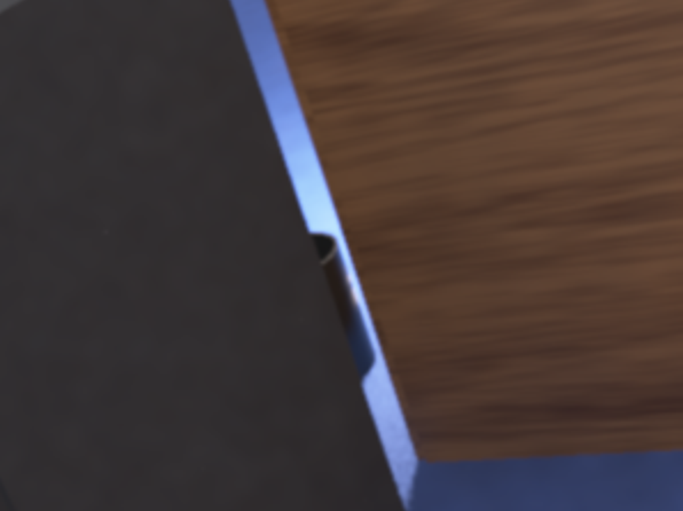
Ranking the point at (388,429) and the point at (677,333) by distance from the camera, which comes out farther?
the point at (388,429)
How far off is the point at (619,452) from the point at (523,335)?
4.3 inches
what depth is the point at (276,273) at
25.7 inches
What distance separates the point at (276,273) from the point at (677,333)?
10.7 inches
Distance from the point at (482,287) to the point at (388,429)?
7.5 inches
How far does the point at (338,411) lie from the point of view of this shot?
27.9 inches
